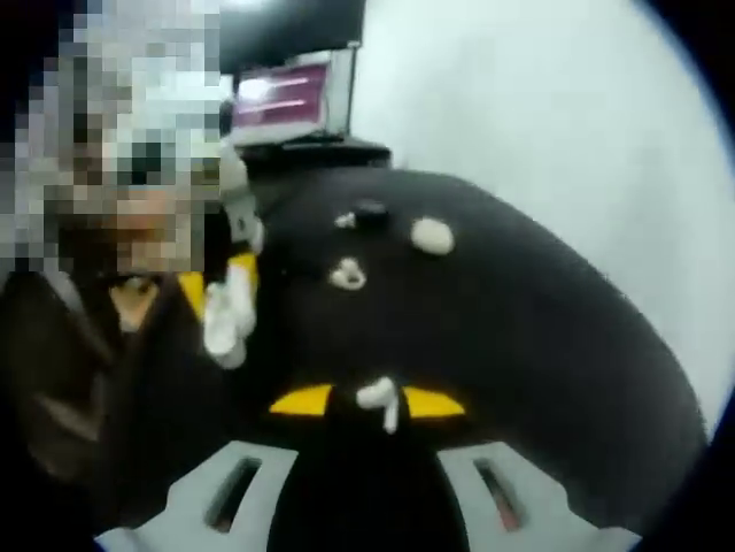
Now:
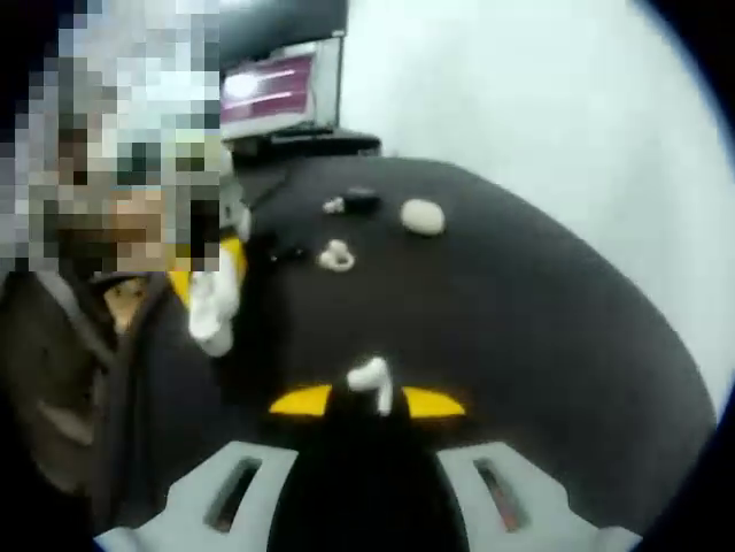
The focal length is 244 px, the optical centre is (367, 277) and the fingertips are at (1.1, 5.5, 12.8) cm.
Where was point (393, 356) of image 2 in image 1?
[400, 373]
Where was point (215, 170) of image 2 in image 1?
[229, 186]
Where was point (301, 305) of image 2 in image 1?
[312, 321]
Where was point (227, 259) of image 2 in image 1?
[241, 274]
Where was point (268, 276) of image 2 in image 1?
[281, 289]
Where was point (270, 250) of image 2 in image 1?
[282, 264]
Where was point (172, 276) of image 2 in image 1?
[185, 285]
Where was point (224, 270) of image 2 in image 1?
[238, 286]
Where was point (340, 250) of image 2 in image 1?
[351, 268]
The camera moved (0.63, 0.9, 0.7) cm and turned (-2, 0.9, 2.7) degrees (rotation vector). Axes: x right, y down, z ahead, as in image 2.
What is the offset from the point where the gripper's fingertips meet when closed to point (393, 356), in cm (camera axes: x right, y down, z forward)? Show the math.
In image 1: (400, 373)
Lens distortion: small
Without the rotation = (400, 373) rotated by (2, -0.9, -2.7) degrees = (400, 362)
Parallax in x = 400 − 393 = 7 px, too small to triangulate
Depth by eye ≈ 14.6 cm
Right of the camera ≈ 1.6 cm
Down from the camera ≈ 5.0 cm
Offset = (right, down, depth) − fingertips = (1.6, 5.0, 14.6) − (1.1, 5.5, 12.8) = (0.5, -0.5, 1.8) cm
Between the fingers? no
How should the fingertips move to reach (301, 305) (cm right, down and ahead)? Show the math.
In image 1: (312, 321)
Lens distortion: too large to triangulate
Depth by eye ≈ 17.7 cm
Right of the camera = (x − centre x) × depth / focal length = (301 − 367) × 17.7 / 244 = -4.8 cm
Down from the camera = (y − centre y) × depth / focal length = (305 − 277) × 17.7 / 244 = 2.0 cm
Offset = (right, down, depth) − fingertips = (-4.8, 2.0, 17.7) − (1.1, 5.5, 12.8) = (-5.9, -3.5, 4.9) cm
Between the fingers? no
